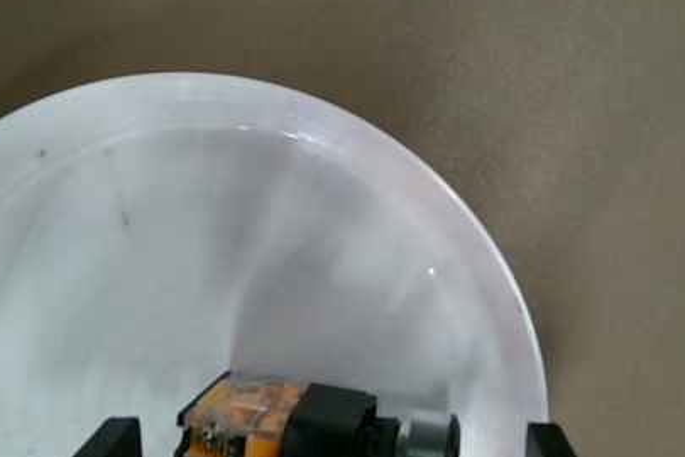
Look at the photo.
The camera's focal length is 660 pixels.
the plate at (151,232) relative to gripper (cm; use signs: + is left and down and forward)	[+5.1, -4.9, +1.8]
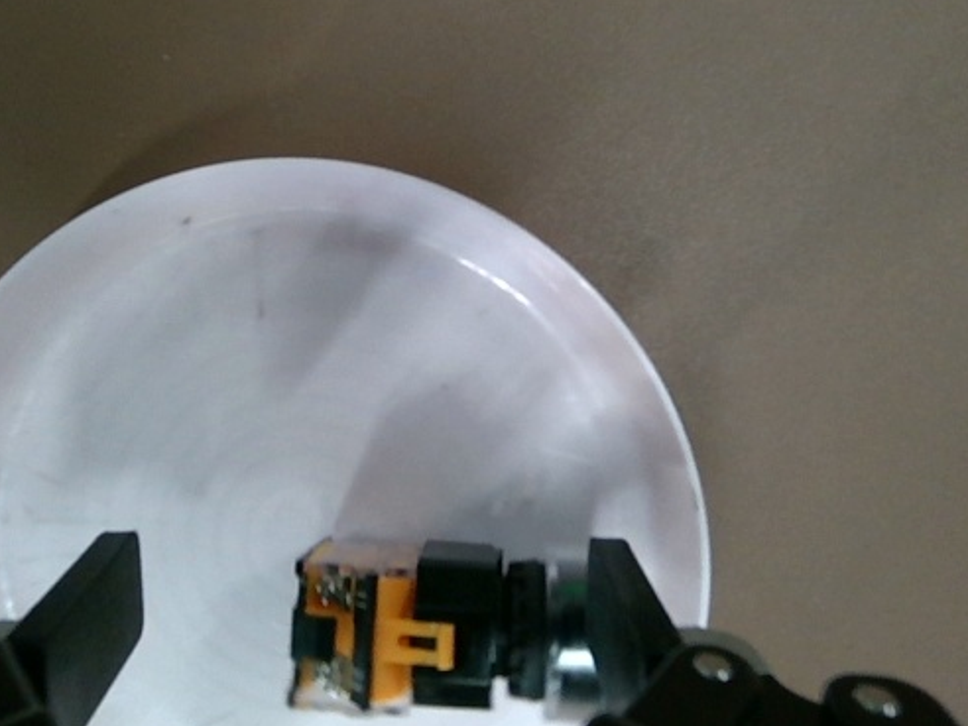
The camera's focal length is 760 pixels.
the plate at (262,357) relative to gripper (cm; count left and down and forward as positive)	[+2.7, -4.0, +2.1]
